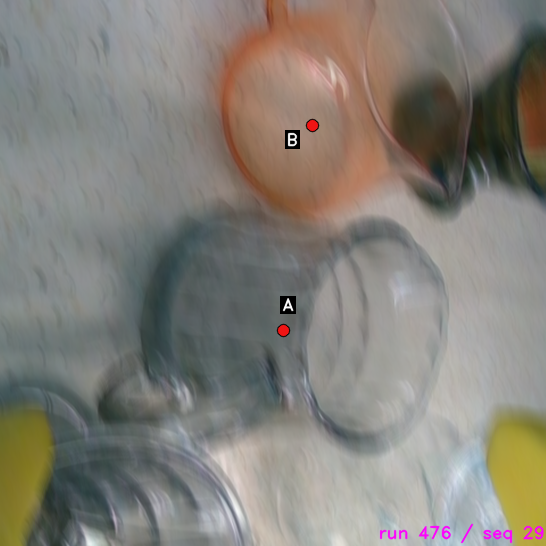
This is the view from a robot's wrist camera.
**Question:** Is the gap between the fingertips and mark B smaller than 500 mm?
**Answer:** yes

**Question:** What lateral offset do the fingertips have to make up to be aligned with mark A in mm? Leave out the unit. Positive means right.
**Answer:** 5

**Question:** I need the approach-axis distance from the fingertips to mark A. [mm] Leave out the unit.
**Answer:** 47

